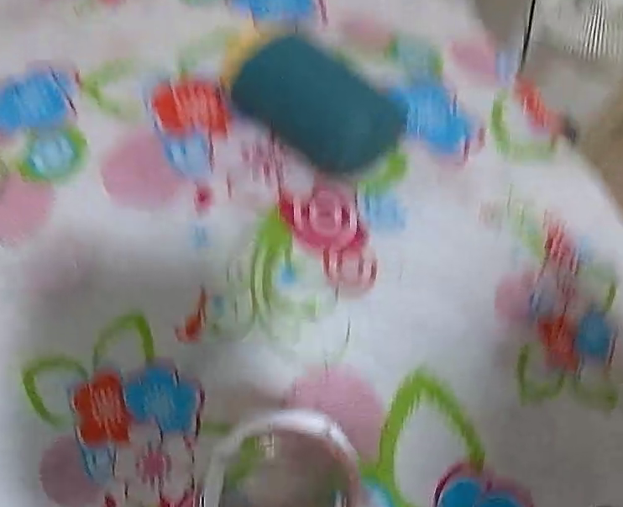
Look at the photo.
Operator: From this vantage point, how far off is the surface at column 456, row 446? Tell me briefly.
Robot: Roughly 26.4 cm from the viewpoint.
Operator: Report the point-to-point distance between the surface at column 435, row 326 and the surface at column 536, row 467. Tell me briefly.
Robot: About 10.4 cm, straight-line.
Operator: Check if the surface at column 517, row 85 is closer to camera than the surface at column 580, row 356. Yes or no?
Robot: No.
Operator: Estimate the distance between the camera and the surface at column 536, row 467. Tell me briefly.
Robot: Close to 26.5 cm.
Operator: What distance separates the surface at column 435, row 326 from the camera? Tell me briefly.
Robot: About 29.4 cm.
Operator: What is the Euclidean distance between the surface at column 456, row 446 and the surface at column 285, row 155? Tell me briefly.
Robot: Best guess: 20.7 cm.
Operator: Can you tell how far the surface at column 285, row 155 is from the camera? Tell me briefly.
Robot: The surface at column 285, row 155 sits about 33.3 cm away.
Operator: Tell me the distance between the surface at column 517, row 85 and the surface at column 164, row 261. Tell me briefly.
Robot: About 32.6 cm apart.
